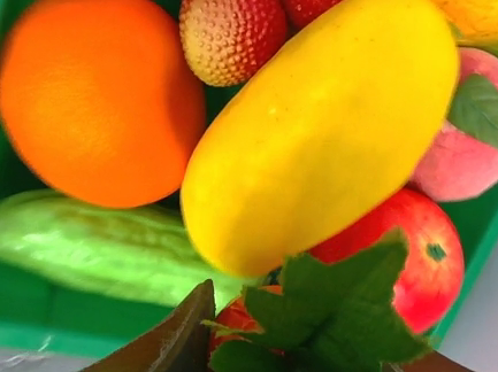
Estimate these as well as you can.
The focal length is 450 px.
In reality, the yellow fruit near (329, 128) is 59 millimetres wide.
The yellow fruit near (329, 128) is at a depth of 130 millimetres.
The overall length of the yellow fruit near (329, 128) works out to 112 millimetres.
